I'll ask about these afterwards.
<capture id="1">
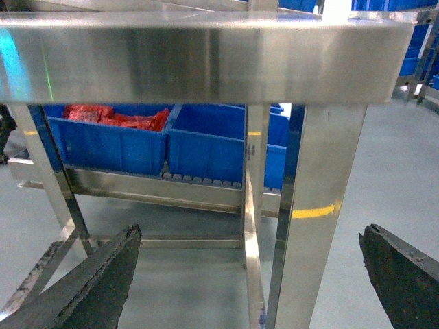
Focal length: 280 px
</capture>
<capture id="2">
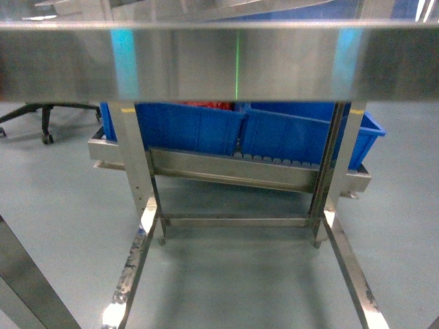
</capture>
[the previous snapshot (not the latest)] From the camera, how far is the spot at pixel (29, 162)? 0.895 m.
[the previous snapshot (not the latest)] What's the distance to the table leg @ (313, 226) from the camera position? I'd estimate 0.204 m.
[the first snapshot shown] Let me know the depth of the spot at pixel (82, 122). I'd say 0.871 m.
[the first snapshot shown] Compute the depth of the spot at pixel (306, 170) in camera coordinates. Estimated at 0.182 m.
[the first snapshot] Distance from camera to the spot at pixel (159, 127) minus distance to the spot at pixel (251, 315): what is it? About 0.391 m further away.
